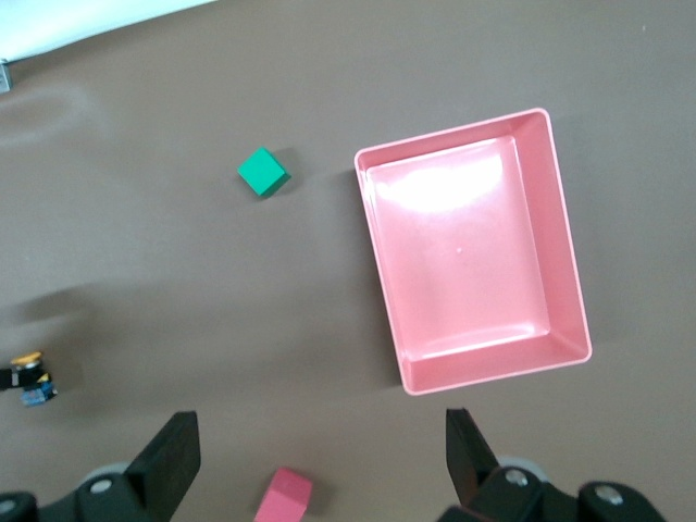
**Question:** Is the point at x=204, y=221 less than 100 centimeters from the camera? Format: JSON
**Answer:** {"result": true}

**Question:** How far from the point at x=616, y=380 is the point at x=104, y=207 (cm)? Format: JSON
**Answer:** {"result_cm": 82.3}

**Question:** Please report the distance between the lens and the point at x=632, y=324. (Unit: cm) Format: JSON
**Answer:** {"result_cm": 61.4}

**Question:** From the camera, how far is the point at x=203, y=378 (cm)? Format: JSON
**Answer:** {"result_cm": 66.9}

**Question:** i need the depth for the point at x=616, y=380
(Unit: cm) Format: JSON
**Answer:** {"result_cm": 62.5}

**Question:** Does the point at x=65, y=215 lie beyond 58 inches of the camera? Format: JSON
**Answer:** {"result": false}

